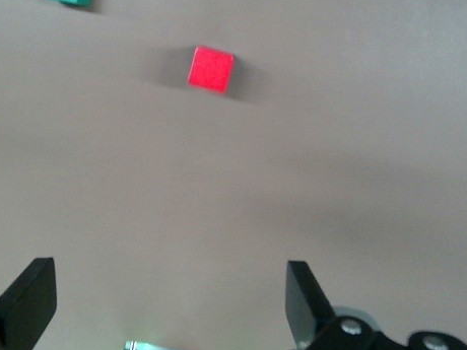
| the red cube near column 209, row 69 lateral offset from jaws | Right by 2.5 centimetres. |
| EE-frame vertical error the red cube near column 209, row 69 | Up by 9.4 centimetres. |
